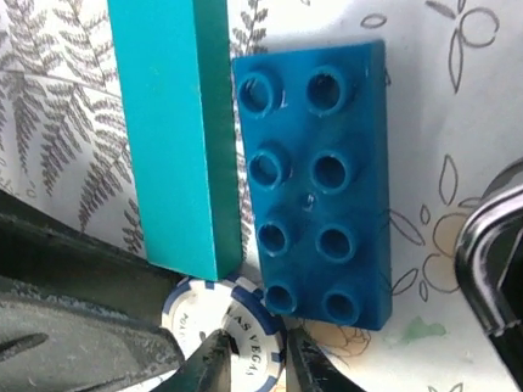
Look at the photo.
In the gripper's forward direction, the gap from the tips to the blue toy brick seen at 308,91 measures 1.4 cm.
The camera is separated from the blue-white poker chip seen at 208,304 by 14.8 cm.
Relative to the end effector, the blue-white poker chip seen at 208,304 falls on the left.
Laterally, the blue toy brick seen at 308,91 lies away from the gripper tips by 1.0 cm to the right.
To reach the teal brick seen at 168,9, the hand has to go left.
